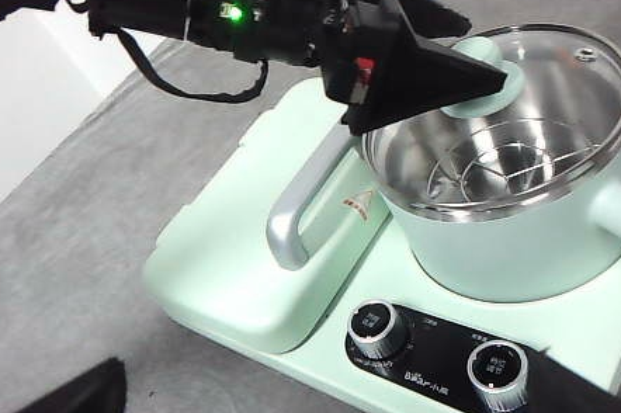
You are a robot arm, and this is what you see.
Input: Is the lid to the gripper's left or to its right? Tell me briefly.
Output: The lid? right.
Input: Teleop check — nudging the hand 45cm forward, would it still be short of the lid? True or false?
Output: false
